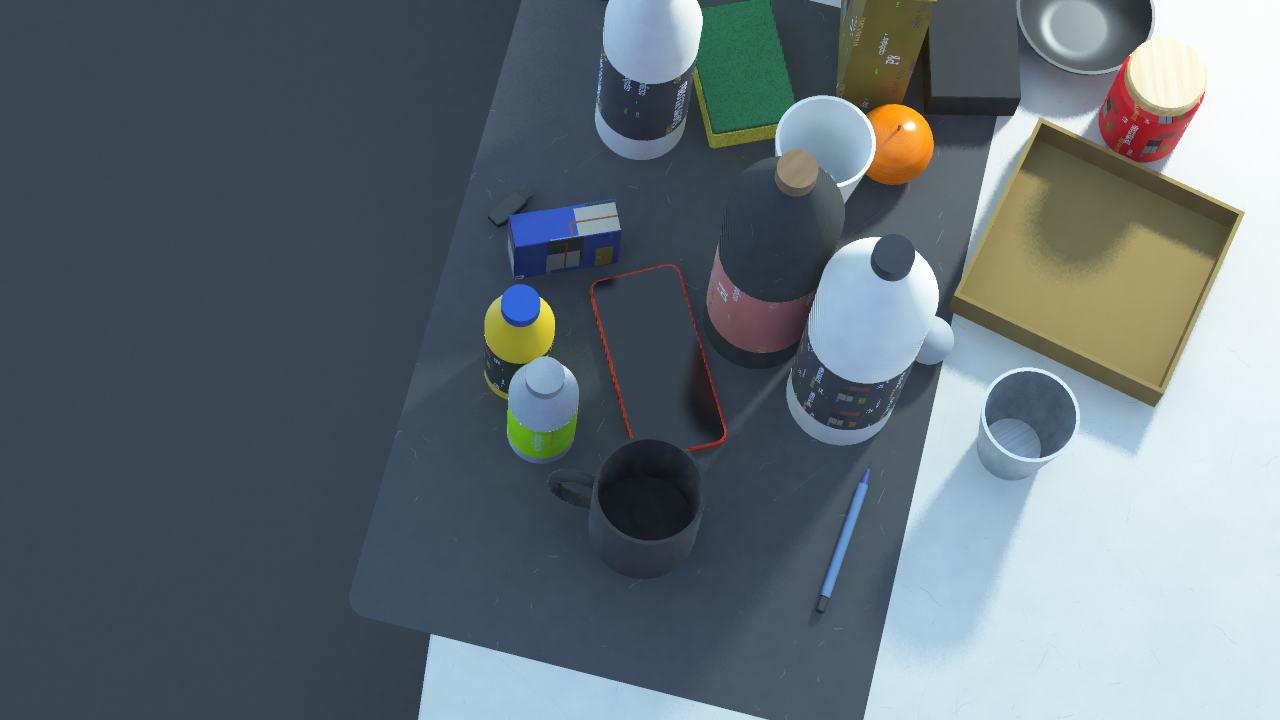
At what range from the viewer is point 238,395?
2945mm

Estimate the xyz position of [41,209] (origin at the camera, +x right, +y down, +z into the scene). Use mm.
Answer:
(-644, -162, 3002)

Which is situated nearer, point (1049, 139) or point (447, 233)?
point (1049, 139)

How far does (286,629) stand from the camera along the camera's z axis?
2865mm

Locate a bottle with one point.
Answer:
(771, 258)

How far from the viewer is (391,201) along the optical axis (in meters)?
3.028

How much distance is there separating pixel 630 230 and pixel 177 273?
0.837m

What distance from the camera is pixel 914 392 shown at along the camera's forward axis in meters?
2.273

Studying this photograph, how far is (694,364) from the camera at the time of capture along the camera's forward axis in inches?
89.05

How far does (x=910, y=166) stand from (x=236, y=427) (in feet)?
3.088

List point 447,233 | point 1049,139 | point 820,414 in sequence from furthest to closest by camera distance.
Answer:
point 447,233 > point 1049,139 > point 820,414

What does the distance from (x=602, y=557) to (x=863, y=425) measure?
0.231 m

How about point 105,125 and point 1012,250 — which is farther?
point 105,125

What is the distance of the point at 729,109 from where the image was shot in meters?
2.309

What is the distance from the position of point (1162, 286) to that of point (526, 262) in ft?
1.733

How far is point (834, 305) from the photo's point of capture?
203.3 centimetres

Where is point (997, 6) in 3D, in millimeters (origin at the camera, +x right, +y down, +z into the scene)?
(301, -298, 2353)

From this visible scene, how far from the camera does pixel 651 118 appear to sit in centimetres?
224.8
